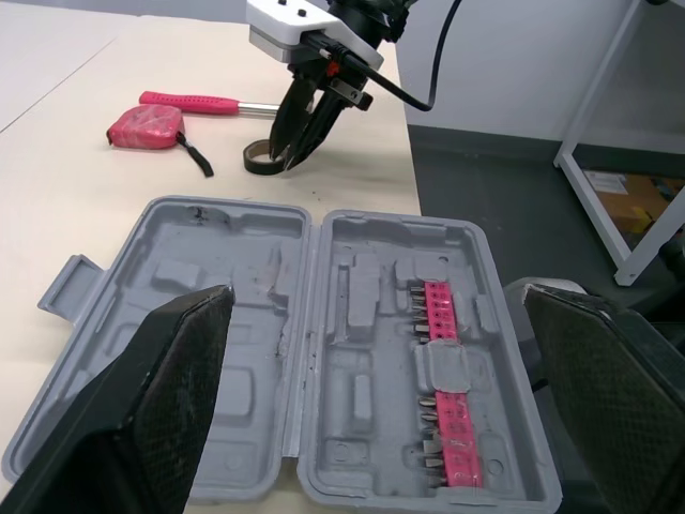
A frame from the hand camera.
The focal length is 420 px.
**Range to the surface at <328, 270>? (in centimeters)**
27.3 cm

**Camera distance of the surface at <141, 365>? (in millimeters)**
63 mm

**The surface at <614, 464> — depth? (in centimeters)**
6.9 cm

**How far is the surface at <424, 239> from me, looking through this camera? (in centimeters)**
31.4 cm

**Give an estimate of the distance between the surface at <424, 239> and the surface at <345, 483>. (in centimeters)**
18.0 cm

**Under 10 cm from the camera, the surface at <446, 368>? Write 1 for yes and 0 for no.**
0

